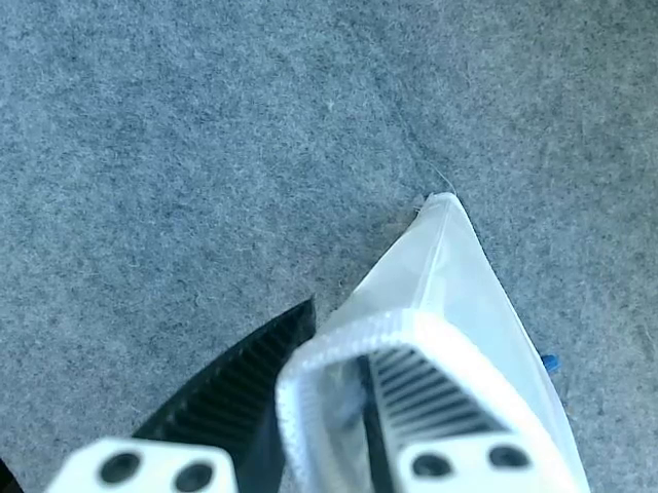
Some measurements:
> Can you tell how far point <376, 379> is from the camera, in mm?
Approximately 101 mm
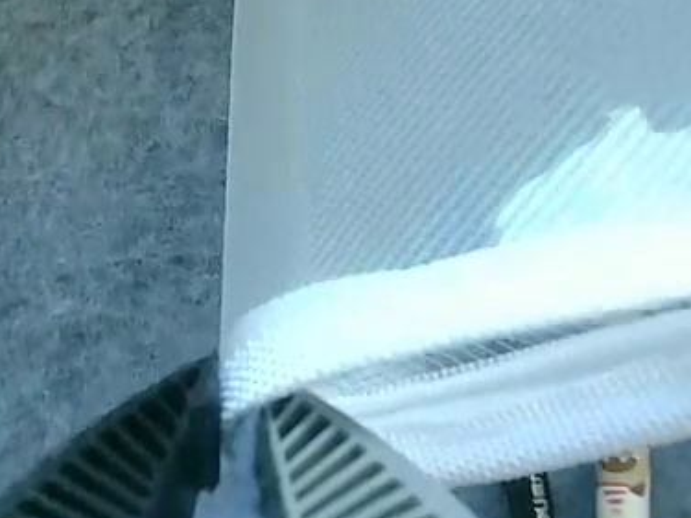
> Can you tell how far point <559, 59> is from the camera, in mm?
Approximately 207 mm
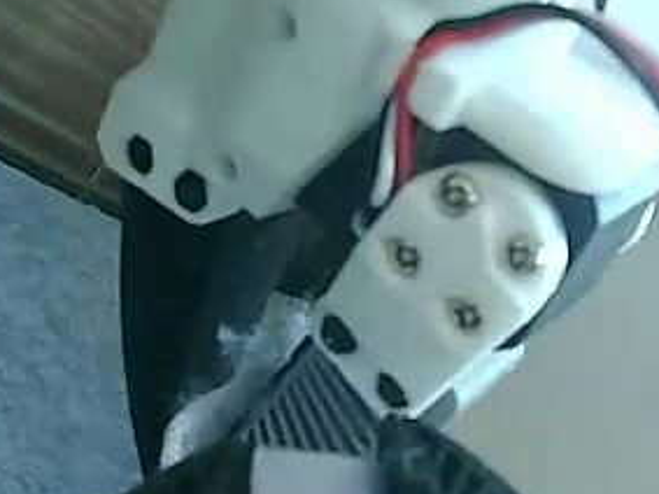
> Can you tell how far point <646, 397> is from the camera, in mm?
Approximately 573 mm
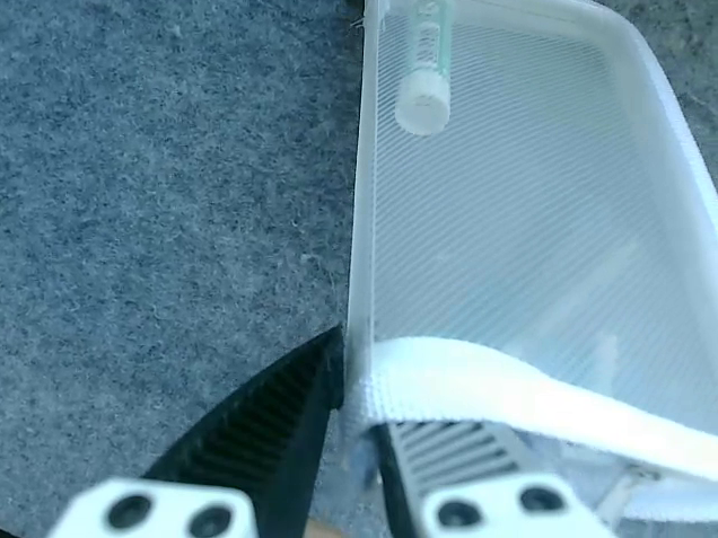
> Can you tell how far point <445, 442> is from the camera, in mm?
Approximately 89 mm
